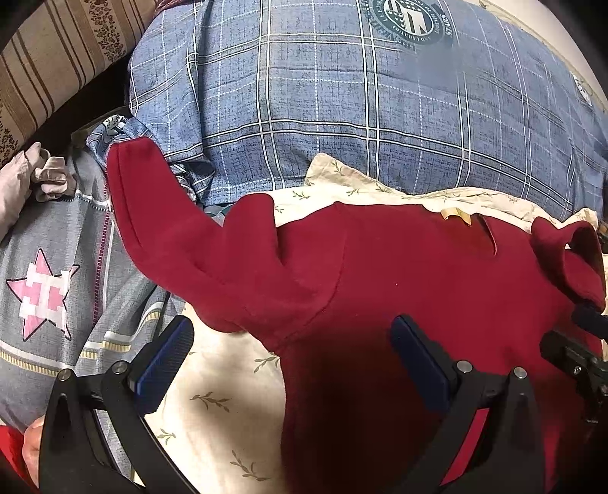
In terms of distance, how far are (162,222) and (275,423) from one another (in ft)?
0.794

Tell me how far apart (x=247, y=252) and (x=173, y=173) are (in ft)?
0.744

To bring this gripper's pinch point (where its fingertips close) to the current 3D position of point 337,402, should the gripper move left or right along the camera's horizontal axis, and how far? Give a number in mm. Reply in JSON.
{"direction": "right", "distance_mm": 23}

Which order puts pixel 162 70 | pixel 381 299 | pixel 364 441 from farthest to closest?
pixel 162 70, pixel 381 299, pixel 364 441

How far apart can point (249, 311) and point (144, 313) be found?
0.398ft

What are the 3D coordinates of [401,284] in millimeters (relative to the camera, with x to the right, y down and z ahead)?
(81, 27, 162)

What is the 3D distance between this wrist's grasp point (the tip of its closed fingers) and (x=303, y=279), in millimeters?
42

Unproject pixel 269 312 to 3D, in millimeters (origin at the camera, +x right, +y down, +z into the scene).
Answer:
(-13, 36, 127)

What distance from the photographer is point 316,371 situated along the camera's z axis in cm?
11.3

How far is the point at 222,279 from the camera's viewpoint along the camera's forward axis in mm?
146

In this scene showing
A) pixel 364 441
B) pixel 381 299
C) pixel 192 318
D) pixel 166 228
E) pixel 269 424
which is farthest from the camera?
pixel 166 228

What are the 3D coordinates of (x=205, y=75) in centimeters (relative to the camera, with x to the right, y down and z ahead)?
(-14.2, -28.2, 28.6)

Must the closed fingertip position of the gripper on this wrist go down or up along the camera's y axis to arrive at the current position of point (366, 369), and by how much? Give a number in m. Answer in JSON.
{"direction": "down", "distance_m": 0.033}

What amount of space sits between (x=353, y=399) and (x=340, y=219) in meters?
0.166

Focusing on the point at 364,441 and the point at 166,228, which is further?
the point at 166,228

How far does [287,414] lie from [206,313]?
7.4 centimetres

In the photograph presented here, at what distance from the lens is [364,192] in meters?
0.285

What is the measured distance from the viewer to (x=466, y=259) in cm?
18.5

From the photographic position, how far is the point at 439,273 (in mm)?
172

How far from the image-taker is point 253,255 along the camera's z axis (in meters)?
0.162

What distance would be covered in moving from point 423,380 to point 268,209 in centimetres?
16.3

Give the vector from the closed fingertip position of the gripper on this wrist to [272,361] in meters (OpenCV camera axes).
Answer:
(-0.013, 0.039, 0.010)

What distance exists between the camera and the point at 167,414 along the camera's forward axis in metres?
0.112

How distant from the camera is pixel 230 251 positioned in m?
0.179

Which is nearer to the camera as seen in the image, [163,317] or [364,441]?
[364,441]

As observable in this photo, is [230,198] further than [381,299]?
Yes

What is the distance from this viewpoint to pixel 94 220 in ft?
0.666
